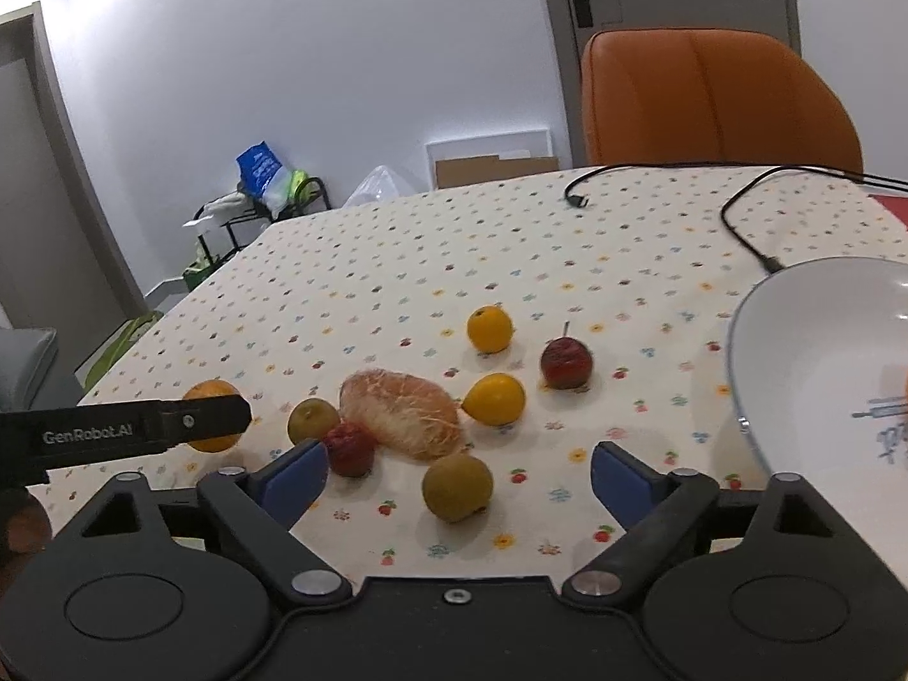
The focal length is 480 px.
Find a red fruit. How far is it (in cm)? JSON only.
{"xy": [349, 444], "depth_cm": 20.4}
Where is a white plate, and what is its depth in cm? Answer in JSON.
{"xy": [825, 340], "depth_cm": 18.9}
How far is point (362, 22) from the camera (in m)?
1.442
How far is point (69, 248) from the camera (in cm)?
193.6
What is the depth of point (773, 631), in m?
0.040
